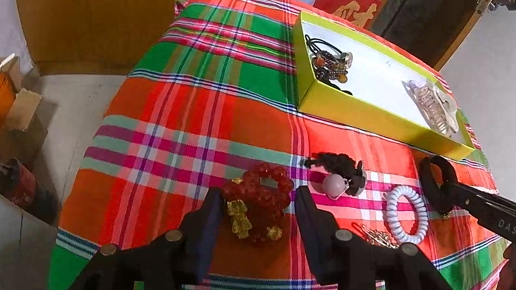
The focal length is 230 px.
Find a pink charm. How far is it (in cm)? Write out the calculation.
Position in the image: (333, 184)
Edge pixels: (325, 194), (342, 177)
Span in the image = √((342 - 325)² + (194 - 177)²) = 24 px
True span ≈ 1.6 cm
Distance from the camera = focal length × true span / span in the image = 230 × 1.6 / 24 = 15.3 cm
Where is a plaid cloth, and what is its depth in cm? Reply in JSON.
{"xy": [206, 107], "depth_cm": 16.0}
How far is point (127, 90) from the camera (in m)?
0.15
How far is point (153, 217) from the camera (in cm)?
10.7
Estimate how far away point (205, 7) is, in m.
0.26
